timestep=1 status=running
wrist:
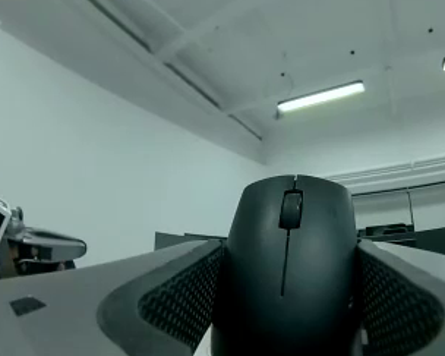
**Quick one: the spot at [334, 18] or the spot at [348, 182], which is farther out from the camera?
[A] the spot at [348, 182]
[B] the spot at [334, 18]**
A

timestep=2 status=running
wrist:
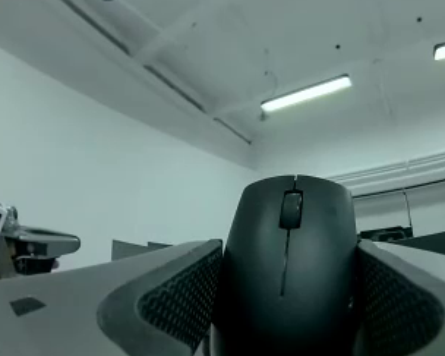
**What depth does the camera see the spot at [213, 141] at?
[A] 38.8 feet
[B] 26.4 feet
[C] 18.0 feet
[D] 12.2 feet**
D

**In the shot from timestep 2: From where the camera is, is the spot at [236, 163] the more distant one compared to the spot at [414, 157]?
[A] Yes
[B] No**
A

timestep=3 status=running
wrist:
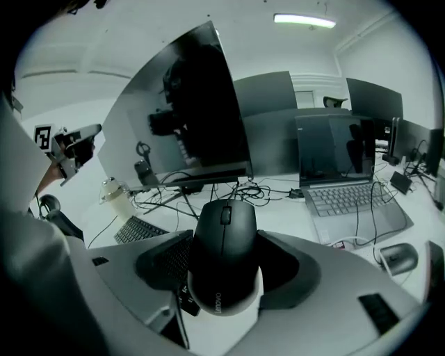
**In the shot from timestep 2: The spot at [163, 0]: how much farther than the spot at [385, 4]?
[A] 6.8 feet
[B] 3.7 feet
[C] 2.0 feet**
C

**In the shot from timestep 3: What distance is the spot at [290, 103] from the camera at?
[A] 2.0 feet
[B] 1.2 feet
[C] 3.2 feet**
B

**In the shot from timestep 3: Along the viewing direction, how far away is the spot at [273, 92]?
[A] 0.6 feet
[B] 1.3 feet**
B

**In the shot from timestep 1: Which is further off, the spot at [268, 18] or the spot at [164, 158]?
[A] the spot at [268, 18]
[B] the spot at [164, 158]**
B

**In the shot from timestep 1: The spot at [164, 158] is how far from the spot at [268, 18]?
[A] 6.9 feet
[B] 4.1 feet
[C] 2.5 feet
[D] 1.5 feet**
A

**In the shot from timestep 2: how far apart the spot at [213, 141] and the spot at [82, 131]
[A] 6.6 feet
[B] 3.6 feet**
A

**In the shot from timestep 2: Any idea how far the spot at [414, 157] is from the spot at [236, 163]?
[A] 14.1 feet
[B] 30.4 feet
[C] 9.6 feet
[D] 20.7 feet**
C

